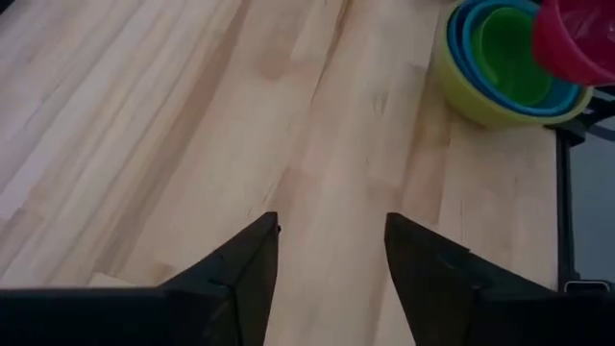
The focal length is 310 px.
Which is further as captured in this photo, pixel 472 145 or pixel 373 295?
pixel 472 145

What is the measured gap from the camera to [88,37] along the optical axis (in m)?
0.38

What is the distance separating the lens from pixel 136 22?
0.40m

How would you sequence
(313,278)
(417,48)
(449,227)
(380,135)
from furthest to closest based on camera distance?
(417,48)
(380,135)
(449,227)
(313,278)

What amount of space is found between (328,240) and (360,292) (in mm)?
61

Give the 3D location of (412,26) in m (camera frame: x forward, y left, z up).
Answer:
(0.460, -0.153, 0.222)

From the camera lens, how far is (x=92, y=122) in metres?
0.34

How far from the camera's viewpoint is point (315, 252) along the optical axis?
0.32 meters

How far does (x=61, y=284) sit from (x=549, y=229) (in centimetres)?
51.9

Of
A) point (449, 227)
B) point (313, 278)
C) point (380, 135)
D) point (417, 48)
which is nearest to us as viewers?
point (313, 278)

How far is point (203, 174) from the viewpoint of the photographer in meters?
0.34

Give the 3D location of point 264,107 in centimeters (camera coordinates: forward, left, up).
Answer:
(37.6, 5.4, 8.3)

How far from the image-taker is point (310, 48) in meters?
0.42

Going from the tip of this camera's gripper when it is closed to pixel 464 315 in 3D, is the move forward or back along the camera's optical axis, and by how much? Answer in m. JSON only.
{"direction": "back", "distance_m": 0.048}

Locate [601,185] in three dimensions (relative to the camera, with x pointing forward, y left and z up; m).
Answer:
(0.397, -0.375, -0.013)

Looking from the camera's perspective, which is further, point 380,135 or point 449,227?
point 380,135

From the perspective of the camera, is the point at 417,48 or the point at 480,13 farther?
the point at 417,48

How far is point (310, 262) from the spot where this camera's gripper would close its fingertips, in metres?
0.22

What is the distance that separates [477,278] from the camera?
0.06 meters

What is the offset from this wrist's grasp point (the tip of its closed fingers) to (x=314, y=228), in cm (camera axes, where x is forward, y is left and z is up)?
(22.1, 0.5, -3.6)

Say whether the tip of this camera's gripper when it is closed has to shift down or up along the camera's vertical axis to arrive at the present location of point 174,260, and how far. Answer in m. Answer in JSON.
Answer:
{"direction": "down", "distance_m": 0.063}

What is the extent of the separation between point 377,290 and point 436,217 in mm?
110

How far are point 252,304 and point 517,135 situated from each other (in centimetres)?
45.2

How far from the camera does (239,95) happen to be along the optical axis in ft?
1.24

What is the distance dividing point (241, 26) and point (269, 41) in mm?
44

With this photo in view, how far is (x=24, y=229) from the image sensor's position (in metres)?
0.29

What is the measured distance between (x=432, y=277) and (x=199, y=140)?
32.0cm
